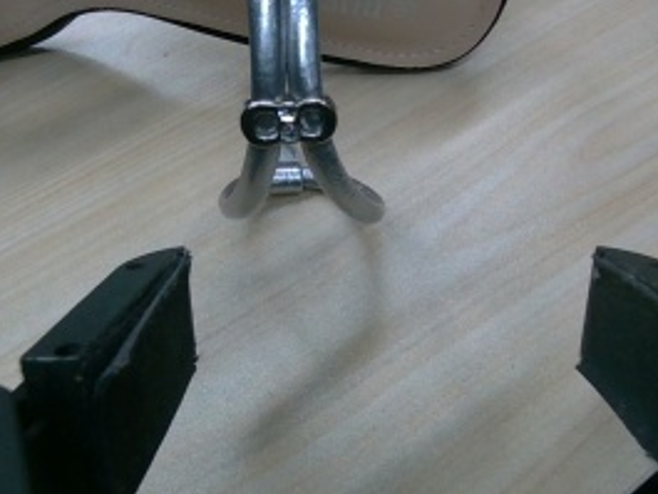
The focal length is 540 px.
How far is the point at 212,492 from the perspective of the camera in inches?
4.65

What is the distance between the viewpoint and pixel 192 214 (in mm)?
156

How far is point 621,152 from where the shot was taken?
15.3 cm

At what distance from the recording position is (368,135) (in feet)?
0.542

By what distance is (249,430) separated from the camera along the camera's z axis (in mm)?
124

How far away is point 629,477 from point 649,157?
0.089 metres

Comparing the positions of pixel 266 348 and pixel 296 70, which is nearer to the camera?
pixel 296 70

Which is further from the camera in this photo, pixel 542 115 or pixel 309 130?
pixel 542 115

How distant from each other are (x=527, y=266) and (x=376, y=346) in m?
0.045

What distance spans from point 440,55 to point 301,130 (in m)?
0.096

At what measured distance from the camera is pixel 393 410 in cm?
12.3

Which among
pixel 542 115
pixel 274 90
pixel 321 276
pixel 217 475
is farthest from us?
pixel 542 115

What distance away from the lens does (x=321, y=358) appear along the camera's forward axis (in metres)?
0.131

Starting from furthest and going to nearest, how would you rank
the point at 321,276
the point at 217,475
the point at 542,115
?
the point at 542,115 → the point at 321,276 → the point at 217,475

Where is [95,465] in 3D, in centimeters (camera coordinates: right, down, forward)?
(-2.8, 2.6, 6.5)

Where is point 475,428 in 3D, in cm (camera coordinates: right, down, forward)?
(3.3, 4.0, 12.0)

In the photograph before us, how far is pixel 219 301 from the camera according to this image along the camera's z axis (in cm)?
14.2

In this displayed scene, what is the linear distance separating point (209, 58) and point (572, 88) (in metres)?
0.122

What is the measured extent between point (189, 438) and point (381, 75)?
12.4 cm

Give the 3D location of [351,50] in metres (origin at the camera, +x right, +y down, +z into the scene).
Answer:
(0.007, -0.062, 0.169)

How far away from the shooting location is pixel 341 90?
0.176 m

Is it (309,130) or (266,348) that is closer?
(309,130)

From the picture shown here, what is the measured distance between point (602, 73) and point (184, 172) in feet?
0.446
